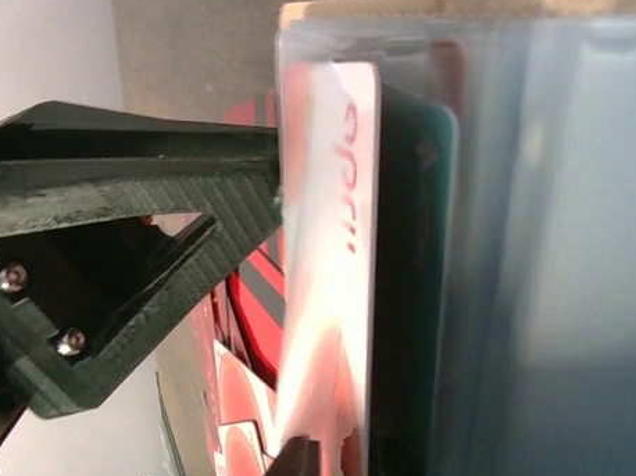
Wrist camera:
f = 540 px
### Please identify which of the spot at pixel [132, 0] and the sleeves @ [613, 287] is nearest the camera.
The sleeves @ [613, 287]

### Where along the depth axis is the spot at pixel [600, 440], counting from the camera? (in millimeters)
60 mm

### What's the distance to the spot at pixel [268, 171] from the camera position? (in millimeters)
118 mm

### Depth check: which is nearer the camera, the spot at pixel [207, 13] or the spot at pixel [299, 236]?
The spot at pixel [299, 236]

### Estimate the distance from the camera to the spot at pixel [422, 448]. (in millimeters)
89 mm

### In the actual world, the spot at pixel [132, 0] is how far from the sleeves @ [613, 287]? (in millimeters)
435 mm

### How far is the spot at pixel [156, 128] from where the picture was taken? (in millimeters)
136 mm

